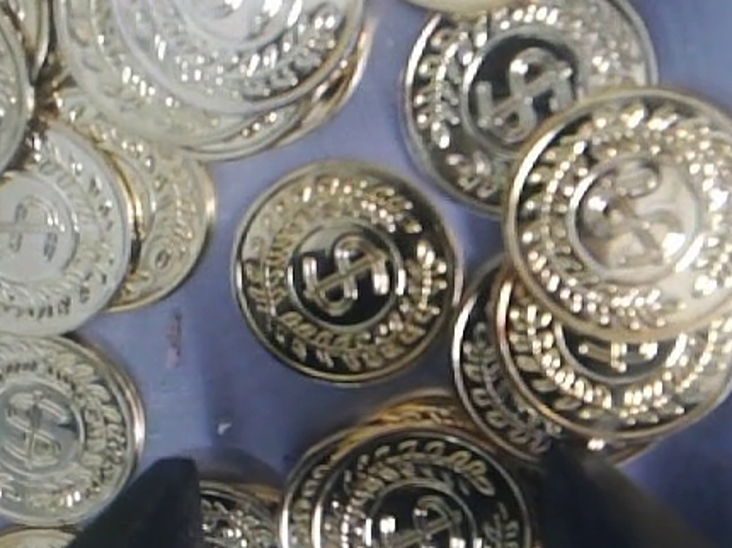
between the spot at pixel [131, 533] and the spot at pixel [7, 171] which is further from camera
The spot at pixel [7, 171].
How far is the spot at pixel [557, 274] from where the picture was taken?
11.7cm.
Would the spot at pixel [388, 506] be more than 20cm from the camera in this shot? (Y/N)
N.
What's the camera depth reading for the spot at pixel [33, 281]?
12.8cm.
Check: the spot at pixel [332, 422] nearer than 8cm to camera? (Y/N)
N.
